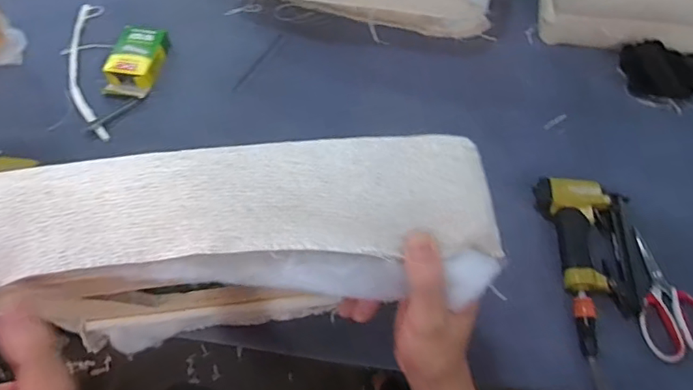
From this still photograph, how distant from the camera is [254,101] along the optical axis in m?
0.929

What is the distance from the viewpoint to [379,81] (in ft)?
3.038

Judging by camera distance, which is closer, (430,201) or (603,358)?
(430,201)

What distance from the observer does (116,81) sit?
3.115 ft

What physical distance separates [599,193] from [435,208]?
51.9 centimetres

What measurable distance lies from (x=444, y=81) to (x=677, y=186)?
423mm

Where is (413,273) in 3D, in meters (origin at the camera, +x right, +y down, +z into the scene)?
(0.044, 0.052, 0.351)

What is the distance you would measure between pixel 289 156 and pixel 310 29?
0.726m

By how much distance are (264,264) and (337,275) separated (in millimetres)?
48

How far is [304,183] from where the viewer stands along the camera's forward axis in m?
0.349

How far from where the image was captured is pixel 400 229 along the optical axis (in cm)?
35.3

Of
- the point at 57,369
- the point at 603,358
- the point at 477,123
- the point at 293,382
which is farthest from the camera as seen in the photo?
the point at 293,382

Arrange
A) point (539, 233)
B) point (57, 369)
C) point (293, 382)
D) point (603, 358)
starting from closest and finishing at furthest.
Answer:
point (57, 369)
point (603, 358)
point (539, 233)
point (293, 382)

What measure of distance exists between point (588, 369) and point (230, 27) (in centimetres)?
84.1

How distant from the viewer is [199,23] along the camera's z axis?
3.378 ft

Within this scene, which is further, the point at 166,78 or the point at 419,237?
the point at 166,78

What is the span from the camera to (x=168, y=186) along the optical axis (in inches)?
13.76

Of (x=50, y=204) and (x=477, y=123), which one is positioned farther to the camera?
(x=477, y=123)

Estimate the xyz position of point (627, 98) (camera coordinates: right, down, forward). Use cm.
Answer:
(49.9, -17.2, 91.2)

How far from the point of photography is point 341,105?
35.94 inches

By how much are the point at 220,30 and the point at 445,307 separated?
82.4 centimetres

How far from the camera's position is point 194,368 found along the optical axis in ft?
4.826

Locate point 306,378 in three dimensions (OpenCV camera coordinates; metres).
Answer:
(-0.105, 0.491, 1.445)
